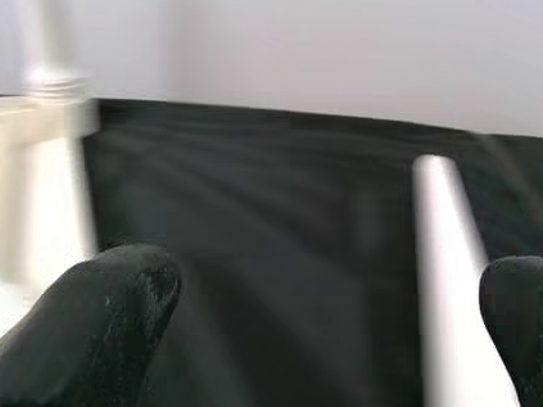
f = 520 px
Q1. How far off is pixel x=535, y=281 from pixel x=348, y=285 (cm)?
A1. ~25.0 centimeters.

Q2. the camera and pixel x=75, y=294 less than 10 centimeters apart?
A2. Yes.

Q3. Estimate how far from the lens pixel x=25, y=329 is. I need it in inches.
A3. ~2.6 inches.

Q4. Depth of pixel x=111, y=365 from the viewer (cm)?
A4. ~6.8 centimeters.

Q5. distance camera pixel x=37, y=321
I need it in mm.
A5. ~66 millimeters.

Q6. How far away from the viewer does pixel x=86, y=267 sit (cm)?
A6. ~8.0 centimeters.

